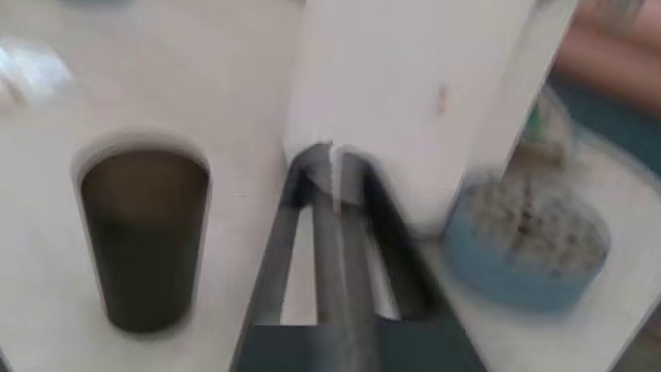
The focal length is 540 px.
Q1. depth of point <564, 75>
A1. Somewhere near 1333 mm.

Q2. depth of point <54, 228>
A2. Somewhere near 412 mm.

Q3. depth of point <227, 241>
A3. Somewhere near 435 mm.

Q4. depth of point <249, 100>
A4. Somewhere near 625 mm.

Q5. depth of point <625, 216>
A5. Somewhere near 591 mm.

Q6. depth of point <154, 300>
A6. Somewhere near 329 mm.

